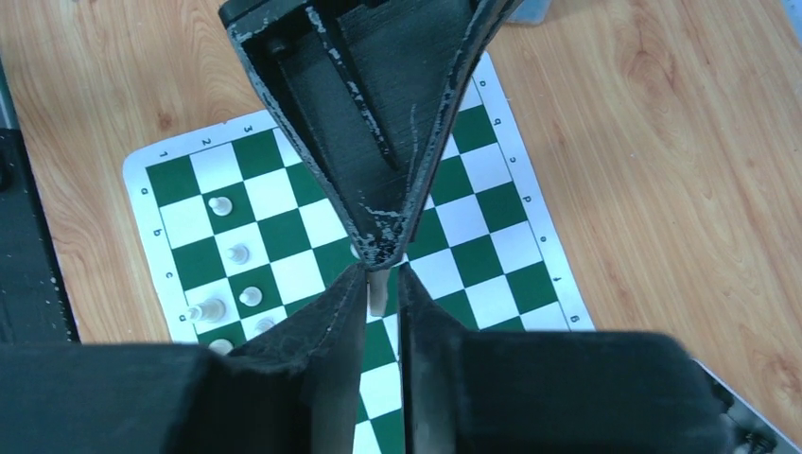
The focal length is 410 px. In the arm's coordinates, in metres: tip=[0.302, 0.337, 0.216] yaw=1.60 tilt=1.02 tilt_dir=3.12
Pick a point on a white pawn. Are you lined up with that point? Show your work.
White pawn: at (221, 207)
Spot straight below the gripper: (380, 273)
Error right in the picture ≈ -0.125 m
Error up in the picture ≈ 0.059 m
Picture right, in the arm's axes = (cos(yaw), sin(yaw)) = (cos(1.60), sin(1.60)) = (-0.029, 1.000)
Picture up, in the arm's axes = (-sin(yaw), cos(yaw)) = (-1.000, -0.029)
Move = error right × picture right + error up × picture up = -0.125 × (-0.029, 1.000) + 0.059 × (-1.000, -0.029) = (-0.055, -0.127) m
Goal = tip + move = (0.302, 0.337) + (-0.055, -0.127) = (0.247, 0.210) m
Distance to move = √((-0.055)² + (-0.127)²) = 0.138 m
Lined up (within 0.02 m)? 0.138 ≥ 0.02, so no
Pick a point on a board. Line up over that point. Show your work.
Board: at (485, 255)
Spot straight below the gripper: (380, 273)
Error right in the picture ≈ 0.098 m
Error up in the picture ≈ 0.019 m
Picture right, in the arm's axes = (cos(yaw), sin(yaw)) = (cos(1.60), sin(1.60)) = (-0.029, 1.000)
Picture up, in the arm's axes = (-sin(yaw), cos(yaw)) = (-1.000, -0.029)
Move = error right × picture right + error up × picture up = 0.098 × (-0.029, 1.000) + 0.019 × (-1.000, -0.029) = (-0.022, 0.097) m
Goal = tip + move = (0.302, 0.337) + (-0.022, 0.097) = (0.280, 0.434) m
Distance to move = √((-0.022)² + 0.097²) = 0.099 m
Lined up before the move (within 0.02 m)? 0.099 ≥ 0.02, so no
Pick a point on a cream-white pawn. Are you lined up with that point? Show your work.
Cream-white pawn: at (207, 311)
Spot straight below the gripper: (380, 273)
Error right in the picture ≈ -0.134 m
Error up in the picture ≈ -0.026 m
Picture right, in the arm's axes = (cos(yaw), sin(yaw)) = (cos(1.60), sin(1.60)) = (-0.029, 1.000)
Picture up, in the arm's axes = (-sin(yaw), cos(yaw)) = (-1.000, -0.029)
Move = error right × picture right + error up × picture up = -0.134 × (-0.029, 1.000) + (-0.026) × (-1.000, -0.029) = (0.030, -0.133) m
Goal = tip + move = (0.302, 0.337) + (0.030, -0.133) = (0.332, 0.204) m
Distance to move = √(0.030² + (-0.133)²) = 0.136 m
Lined up (within 0.02 m)? 0.136 ≥ 0.02, so no
